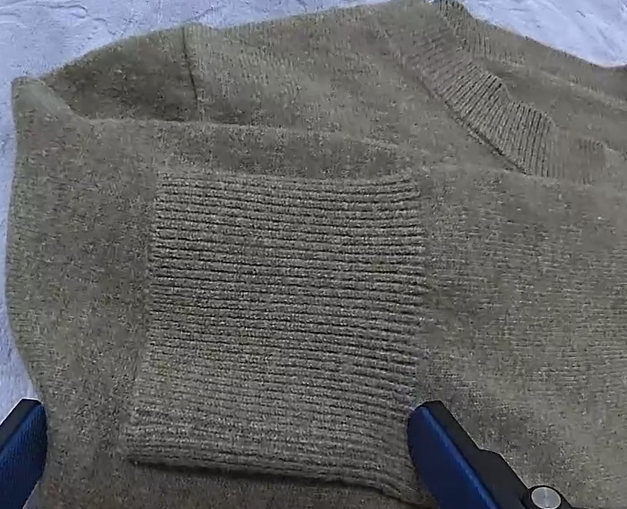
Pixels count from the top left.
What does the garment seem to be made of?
Knitted yarn, perhaps wool.
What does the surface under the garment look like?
A pale, bluish-lavender textured surface.
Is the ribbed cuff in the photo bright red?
No, it's olive-brown.
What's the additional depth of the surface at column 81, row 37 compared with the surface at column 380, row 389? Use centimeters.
3.5 cm
